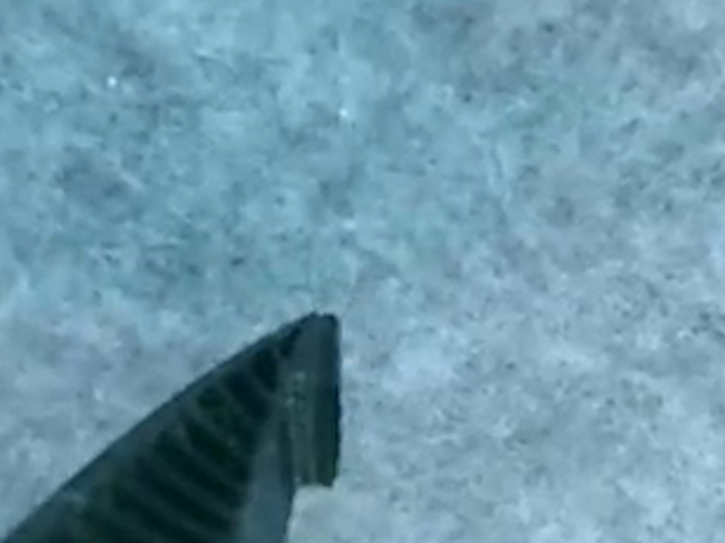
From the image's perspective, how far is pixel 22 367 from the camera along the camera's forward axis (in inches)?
5.13

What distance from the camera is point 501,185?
0.416 ft

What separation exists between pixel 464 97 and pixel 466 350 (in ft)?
0.10

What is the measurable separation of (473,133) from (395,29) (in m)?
0.01

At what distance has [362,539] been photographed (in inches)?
5.36

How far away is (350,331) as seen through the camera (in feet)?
0.43

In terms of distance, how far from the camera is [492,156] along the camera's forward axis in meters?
0.13

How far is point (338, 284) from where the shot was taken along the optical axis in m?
0.13

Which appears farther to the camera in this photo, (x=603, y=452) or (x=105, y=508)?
(x=603, y=452)

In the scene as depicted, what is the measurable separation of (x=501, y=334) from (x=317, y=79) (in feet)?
0.13

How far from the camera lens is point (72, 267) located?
12.8 cm

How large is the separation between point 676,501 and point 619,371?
1.9 cm

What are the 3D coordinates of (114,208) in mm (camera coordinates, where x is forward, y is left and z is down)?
(126, 29, -7)

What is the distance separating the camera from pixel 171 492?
9.6cm

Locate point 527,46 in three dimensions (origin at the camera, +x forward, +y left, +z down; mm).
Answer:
(123, -20, -27)

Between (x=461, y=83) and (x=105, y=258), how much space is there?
0.153 feet

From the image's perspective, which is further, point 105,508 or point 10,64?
point 10,64

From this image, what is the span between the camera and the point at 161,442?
100 millimetres

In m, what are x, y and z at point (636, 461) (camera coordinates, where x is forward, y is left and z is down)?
(0.135, -0.034, 0.024)

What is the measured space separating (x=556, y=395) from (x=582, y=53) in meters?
0.04
